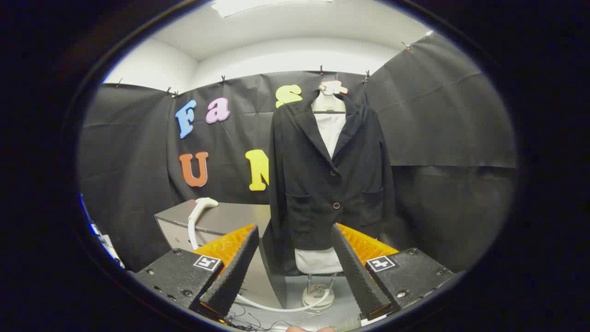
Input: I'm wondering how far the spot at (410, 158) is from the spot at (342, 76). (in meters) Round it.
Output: 0.93 m or so.
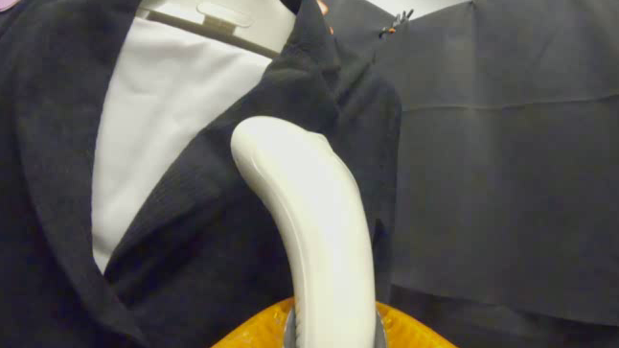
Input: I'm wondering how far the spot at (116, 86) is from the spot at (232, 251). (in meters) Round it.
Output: 0.15 m or so.
